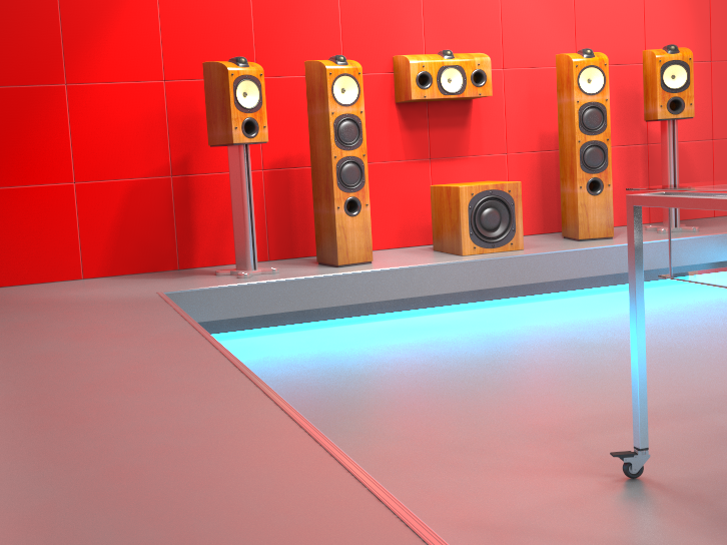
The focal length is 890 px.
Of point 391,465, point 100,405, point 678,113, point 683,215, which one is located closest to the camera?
point 100,405

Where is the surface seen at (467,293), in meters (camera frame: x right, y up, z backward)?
(0.54, -0.11, -4.66)

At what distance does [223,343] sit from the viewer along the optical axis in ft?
13.0

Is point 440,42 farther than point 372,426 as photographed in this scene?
Yes

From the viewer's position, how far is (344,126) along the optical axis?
436 centimetres

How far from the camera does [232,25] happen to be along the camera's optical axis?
466 cm

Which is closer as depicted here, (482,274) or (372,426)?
(372,426)

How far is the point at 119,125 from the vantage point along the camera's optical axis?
451cm

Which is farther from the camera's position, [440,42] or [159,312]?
[440,42]

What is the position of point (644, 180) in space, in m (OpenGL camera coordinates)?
(1.76, 0.58, -5.70)

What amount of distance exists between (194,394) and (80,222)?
2.61 meters

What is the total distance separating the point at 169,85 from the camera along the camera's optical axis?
4.58 meters

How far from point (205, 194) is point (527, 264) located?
1.72 m

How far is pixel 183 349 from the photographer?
2691 millimetres

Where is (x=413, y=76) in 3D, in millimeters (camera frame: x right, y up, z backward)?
(268, 1064, -4815)

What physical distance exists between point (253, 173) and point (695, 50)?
2990mm

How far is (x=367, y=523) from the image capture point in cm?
137

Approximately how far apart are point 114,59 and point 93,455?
3177 millimetres

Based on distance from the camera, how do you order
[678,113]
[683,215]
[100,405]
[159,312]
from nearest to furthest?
[100,405], [159,312], [678,113], [683,215]

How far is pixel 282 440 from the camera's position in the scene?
178 centimetres

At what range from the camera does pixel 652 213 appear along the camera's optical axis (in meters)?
5.74

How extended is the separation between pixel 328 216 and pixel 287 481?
2.96 m

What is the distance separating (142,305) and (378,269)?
119cm
